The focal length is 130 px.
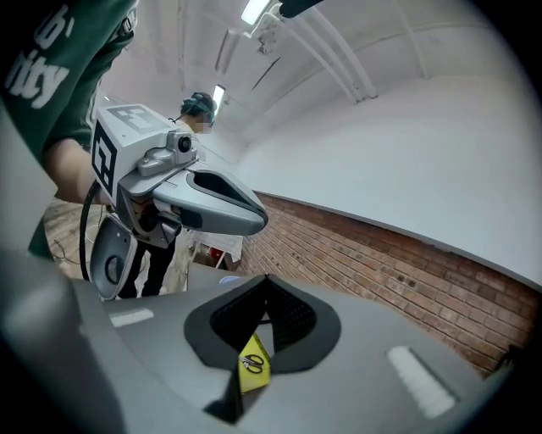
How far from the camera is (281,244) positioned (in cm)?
129.9

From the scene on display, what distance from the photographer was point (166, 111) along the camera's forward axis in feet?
7.399

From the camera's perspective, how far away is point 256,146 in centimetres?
320.8

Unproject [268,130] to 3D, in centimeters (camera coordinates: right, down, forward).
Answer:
(-4.1, -213.4, 294.1)

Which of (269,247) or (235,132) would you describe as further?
(235,132)

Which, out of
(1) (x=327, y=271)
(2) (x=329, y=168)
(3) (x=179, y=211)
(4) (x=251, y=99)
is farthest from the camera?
(4) (x=251, y=99)

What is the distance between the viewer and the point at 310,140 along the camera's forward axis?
142.1 centimetres

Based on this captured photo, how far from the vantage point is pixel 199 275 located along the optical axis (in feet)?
1.773

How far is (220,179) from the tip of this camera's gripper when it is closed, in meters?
0.113

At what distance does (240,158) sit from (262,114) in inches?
64.76

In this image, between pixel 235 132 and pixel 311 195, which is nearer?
pixel 311 195

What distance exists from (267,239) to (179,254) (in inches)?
53.94

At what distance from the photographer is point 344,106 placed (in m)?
1.137

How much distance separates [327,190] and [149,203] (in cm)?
106.0

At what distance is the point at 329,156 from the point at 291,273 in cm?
111.7

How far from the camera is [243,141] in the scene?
382.3 centimetres

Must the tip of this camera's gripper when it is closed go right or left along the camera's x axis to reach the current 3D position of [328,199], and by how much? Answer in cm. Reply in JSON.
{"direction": "right", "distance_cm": 45.4}

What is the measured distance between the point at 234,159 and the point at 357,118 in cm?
363.9

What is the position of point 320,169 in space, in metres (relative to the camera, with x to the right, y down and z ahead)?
(0.472, -0.416, 1.113)

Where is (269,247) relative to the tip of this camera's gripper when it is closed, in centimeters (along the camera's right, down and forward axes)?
(0.8, 31.9, 131.1)

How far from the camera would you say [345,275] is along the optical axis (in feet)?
2.385

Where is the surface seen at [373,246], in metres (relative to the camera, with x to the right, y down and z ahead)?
(0.651, 0.202, 0.664)

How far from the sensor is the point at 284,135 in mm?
2081

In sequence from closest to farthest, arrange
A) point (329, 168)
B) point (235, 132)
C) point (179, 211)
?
point (179, 211) < point (329, 168) < point (235, 132)

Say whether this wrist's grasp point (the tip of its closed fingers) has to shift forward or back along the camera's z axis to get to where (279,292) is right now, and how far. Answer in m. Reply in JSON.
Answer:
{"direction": "back", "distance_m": 0.019}

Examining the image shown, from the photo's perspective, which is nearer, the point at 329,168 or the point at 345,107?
the point at 329,168

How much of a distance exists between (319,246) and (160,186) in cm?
104.6
